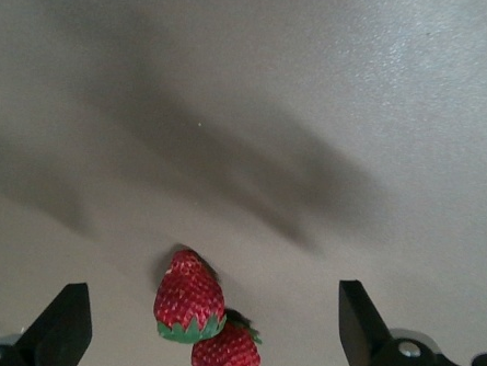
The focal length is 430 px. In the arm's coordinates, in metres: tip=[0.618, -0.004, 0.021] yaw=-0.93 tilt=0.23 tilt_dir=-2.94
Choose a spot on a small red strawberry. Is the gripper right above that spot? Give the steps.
Small red strawberry: pixel (227, 358)
Going straight down, the gripper lands at: (223, 256)
Gap right in the image: about 0.003 m
Gap up in the image: about -0.038 m
Image right, in the arm's axes = (cos(yaw), sin(yaw)) = (cos(-0.93), sin(-0.93)) = (0.598, -0.802)
Image up, in the arm's axes = (-sin(yaw), cos(yaw)) = (0.802, 0.598)
Move = gap right * image right + gap up * image up = 0.003 * (0.598, -0.802) + (-0.038) * (0.802, 0.598) = (-0.029, -0.025) m
New position = tip + move = (0.618, -0.004) + (-0.029, -0.025) = (0.589, -0.029) m
Distance to move = sqrt((-0.029)^2 + (-0.025)^2) = 0.038 m
Lined up (within 0.02 m)? 0.038 >= 0.02, so no
